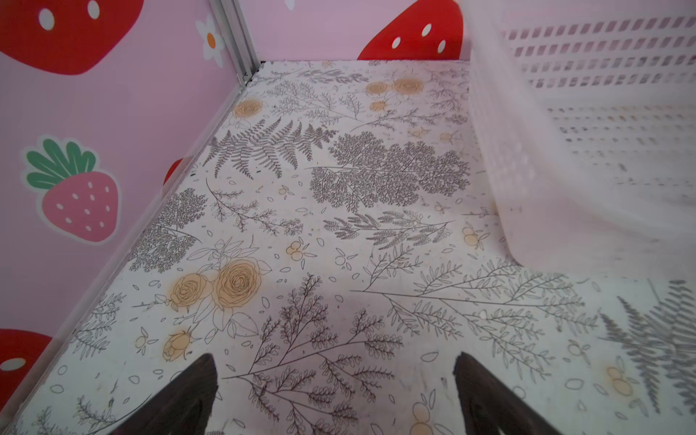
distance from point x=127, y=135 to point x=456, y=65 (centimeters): 41.6
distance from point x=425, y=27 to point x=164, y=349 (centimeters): 47.0
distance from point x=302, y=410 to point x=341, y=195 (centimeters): 16.0
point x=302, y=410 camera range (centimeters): 14.7
